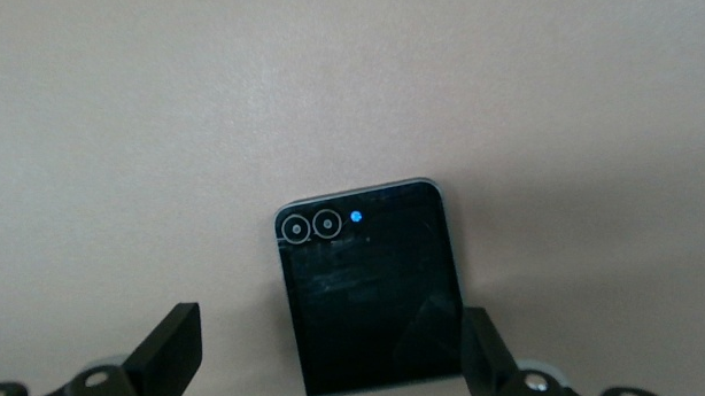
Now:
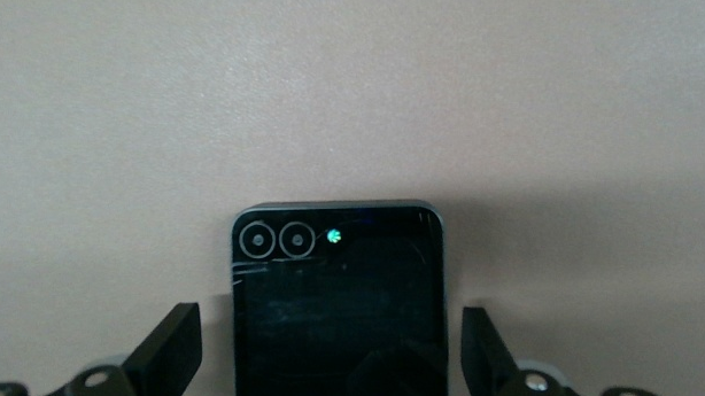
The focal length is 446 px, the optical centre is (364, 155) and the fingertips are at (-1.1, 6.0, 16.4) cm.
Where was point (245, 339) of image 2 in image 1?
[299, 309]
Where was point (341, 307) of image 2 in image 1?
[371, 272]
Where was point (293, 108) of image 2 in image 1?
[306, 120]
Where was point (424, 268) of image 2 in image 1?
[431, 233]
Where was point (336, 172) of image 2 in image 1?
[350, 166]
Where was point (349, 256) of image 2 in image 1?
[371, 230]
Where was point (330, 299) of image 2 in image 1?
[361, 267]
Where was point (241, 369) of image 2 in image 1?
[300, 334]
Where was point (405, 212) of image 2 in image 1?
[410, 187]
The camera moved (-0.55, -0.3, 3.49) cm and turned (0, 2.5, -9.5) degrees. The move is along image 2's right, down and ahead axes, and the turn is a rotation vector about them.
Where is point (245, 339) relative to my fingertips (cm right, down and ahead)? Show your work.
Match in image 1: (299, 309)
Lens distortion: small
Without the rotation = (299, 309) rotated by (0, -2.5, 9.5) degrees = (254, 296)
Disparity in y = 296 − 339 = -43 px
Pixels from centre = 296 − 155 = 141 px
Depth = (focal length × move down − pixels from centre × move ahead) / disparity = (446 × (-0.3) − 141 × 3.49) / (-43) = (-133.8 − 492.09) / (-43) = -625.89 / (-43) = 14.6 cm
Right of the camera = (x − centre x) × depth / focal length = (245 − 364) × 14.6 / 446 = -3.9 cm
Down from the camera = (y − centre y) × depth / focal length = (339 − 155) × 14.6 / 446 = 6.0 cm
Offset = (right, down, depth) − fingertips = (-3.9, 6.0, 14.6) − (-1.1, 6.0, 16.4) = (-2.8, 0.0, -1.8) cm
Between the fingers? maybe
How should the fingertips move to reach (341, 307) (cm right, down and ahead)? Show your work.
Match in image 1: (371, 272)
Lens distortion: small
Without the rotation = (371, 272) rotated by (0, -2.5, 9.5) degrees = (332, 270)
Disparity in y = 270 − 307 = -37 px
Pixels from centre = 270 − 155 = 115 px
Depth = (focal length × move down − pixels from centre × move ahead) / disparity = (446 × (-0.3) − 115 × 3.49) / (-37) = (-133.8 − 401.35) / (-37) = -535.15 / (-37) = 14.5 cm
Right of the camera = (x − centre x) × depth / focal length = (341 − 364) × 14.5 / 446 = -0.7 cm
Down from the camera = (y − centre y) × depth / focal length = (307 − 155) × 14.5 / 446 = 4.9 cm
Offset = (right, down, depth) − fingertips = (-0.7, 4.9, 14.5) − (-1.1, 6.0, 16.4) = (0.4, -1.1, -1.9) cm
Between the fingers? maybe
